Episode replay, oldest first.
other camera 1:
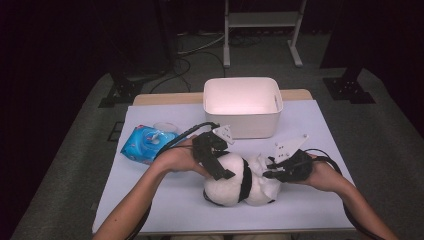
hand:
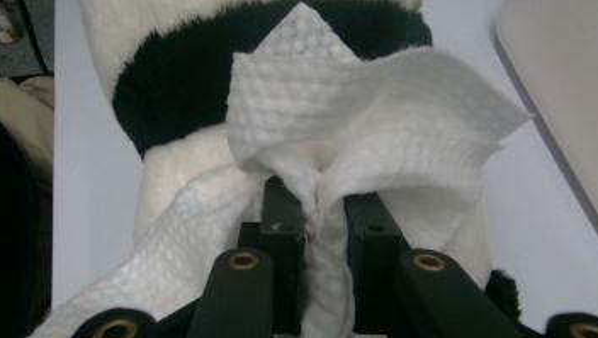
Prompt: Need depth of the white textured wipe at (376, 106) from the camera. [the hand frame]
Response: I'd estimate 3.5 inches.

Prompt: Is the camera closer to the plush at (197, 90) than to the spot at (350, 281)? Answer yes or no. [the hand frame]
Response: no

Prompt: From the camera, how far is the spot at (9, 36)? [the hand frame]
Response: The camera is 40.2 inches from the spot at (9, 36).

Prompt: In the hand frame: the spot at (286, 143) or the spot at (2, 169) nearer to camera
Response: The spot at (286, 143) is closer.

